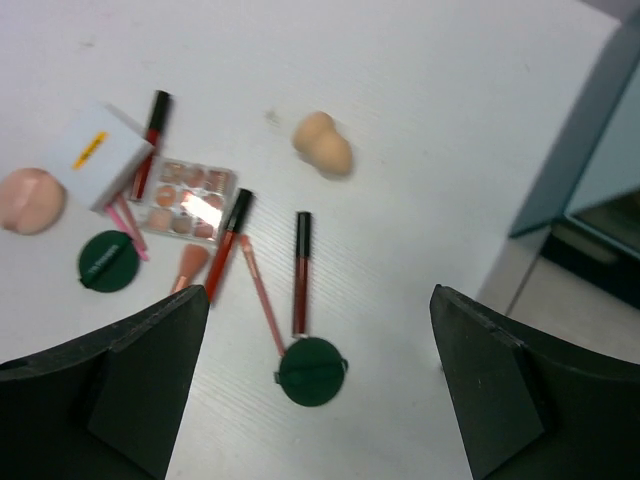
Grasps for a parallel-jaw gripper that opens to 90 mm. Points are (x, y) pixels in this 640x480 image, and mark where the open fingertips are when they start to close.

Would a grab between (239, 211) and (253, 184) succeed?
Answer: No

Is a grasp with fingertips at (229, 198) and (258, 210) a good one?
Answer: Yes

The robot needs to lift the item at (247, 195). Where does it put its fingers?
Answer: [[195, 229], [256, 254]]

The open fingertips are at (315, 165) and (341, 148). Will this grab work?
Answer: No

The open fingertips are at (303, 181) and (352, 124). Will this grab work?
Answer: Yes

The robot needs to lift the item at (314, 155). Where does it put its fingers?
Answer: [[302, 174], [349, 130]]

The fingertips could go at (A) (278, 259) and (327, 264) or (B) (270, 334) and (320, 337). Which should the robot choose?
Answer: A

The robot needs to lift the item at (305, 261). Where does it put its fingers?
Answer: [[281, 273], [322, 275]]

